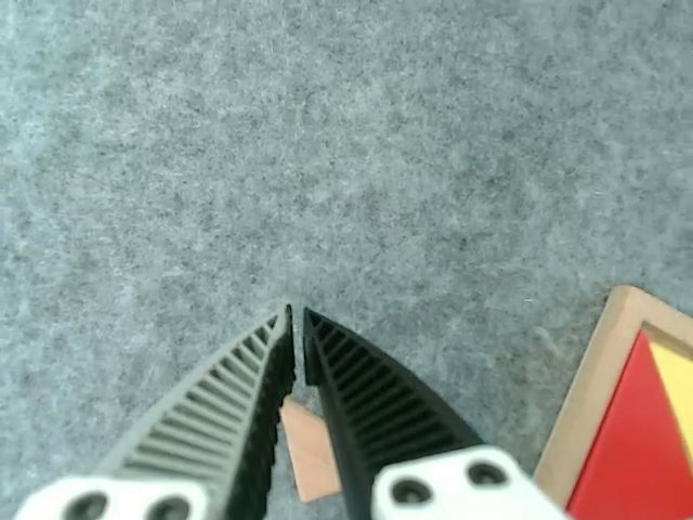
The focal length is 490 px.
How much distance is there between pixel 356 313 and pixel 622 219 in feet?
0.362

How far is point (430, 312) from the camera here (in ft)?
0.576

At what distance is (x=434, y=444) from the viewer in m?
0.082

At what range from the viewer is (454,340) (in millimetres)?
176

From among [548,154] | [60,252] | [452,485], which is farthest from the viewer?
[548,154]

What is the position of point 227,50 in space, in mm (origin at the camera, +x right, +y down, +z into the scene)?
(-41, -74, 173)

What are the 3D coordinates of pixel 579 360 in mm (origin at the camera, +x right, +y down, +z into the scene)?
(87, 37, 183)

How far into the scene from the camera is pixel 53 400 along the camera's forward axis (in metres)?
0.155

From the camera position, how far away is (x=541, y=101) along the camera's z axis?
19.0 centimetres

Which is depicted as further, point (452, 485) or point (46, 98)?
point (46, 98)

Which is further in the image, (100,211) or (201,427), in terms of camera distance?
(100,211)

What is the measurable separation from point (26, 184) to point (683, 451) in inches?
9.59

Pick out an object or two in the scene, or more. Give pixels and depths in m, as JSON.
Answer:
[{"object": "tray", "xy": [590, 395], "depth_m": 0.173}]

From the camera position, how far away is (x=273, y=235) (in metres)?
0.169

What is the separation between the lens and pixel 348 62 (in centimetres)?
17.9

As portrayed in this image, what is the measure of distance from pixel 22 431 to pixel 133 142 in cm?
9.8

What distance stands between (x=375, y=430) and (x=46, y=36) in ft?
0.549

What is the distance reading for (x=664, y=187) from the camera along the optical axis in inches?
7.64
